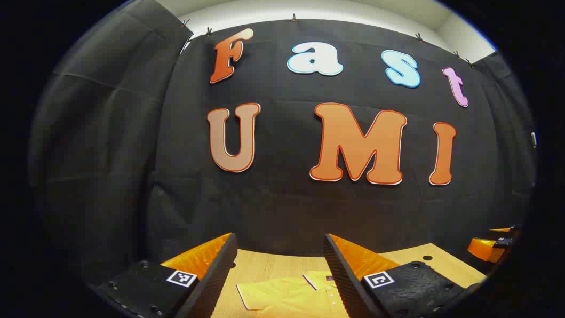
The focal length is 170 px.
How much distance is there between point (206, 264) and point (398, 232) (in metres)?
0.767

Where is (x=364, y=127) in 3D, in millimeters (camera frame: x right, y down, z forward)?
(299, -131, 566)

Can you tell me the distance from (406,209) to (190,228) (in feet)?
3.158

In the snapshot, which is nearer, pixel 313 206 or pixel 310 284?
pixel 310 284

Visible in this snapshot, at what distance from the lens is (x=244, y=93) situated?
0.665 metres

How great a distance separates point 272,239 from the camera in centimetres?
65.0

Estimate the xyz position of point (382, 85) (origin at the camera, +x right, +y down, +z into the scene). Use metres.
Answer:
(0.409, -0.347, 0.549)

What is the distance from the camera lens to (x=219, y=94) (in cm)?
69.3

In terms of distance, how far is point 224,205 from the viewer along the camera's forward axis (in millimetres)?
681

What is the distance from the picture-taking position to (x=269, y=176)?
0.647 metres

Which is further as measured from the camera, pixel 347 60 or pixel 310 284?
pixel 347 60

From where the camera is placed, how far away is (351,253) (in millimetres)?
102

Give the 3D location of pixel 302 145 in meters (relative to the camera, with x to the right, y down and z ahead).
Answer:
(0.072, -0.054, 0.618)

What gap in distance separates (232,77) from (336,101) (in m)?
0.479

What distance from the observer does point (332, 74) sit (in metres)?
0.596

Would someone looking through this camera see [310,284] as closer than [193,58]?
Yes

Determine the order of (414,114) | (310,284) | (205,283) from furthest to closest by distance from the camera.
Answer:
(414,114) > (310,284) > (205,283)

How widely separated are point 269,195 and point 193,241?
481 millimetres

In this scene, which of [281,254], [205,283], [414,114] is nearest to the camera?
[205,283]

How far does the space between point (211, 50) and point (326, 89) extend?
71.4 cm

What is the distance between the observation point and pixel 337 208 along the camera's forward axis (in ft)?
1.962

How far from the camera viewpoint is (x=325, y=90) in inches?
23.70

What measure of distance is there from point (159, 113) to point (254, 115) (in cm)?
51.5
